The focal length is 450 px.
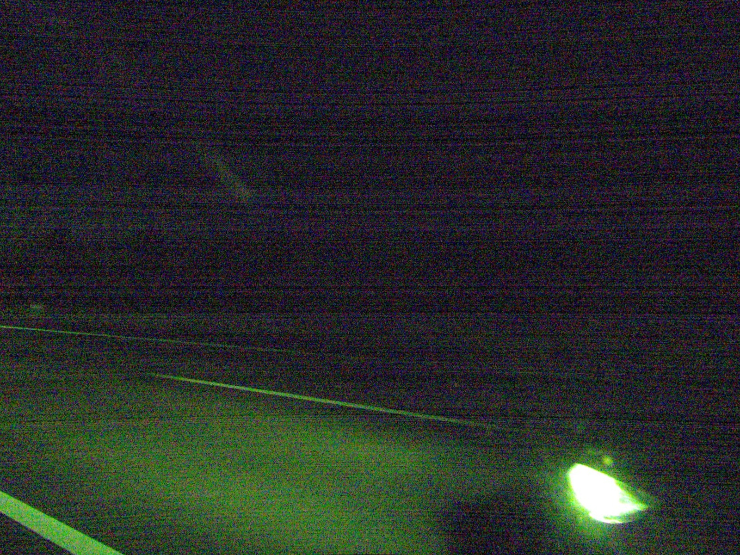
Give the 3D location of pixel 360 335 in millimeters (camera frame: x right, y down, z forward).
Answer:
(-338, 1889, 15296)

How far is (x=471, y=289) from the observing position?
38.6 meters

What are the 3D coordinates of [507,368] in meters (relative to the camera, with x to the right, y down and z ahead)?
(2.80, 1.79, 9.31)

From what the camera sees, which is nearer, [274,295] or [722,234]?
[722,234]

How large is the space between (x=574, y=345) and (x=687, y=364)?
2.49 m

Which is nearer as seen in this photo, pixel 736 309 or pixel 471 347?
pixel 471 347

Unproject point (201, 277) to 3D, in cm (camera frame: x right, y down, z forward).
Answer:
(-1668, 0, 4445)

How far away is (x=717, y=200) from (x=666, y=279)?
3.99m

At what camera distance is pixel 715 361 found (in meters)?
10.4

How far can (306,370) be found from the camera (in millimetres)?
8877

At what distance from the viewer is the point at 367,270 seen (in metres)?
42.3

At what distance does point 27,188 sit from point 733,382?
9558 centimetres

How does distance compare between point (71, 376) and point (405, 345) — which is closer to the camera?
point (71, 376)

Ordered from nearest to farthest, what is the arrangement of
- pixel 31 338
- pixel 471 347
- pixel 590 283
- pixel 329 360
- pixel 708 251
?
pixel 329 360, pixel 471 347, pixel 31 338, pixel 708 251, pixel 590 283

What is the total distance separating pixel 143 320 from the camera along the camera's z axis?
2148cm

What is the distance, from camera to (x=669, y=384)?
7.68m

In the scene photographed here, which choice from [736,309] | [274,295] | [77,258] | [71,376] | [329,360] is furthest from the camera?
[77,258]

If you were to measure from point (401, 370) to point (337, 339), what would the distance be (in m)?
6.39

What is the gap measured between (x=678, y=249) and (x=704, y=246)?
39.3 inches

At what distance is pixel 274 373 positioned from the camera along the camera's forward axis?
850 cm

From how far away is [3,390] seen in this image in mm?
6865

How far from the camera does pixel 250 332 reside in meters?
17.1

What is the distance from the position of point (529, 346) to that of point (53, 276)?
192ft
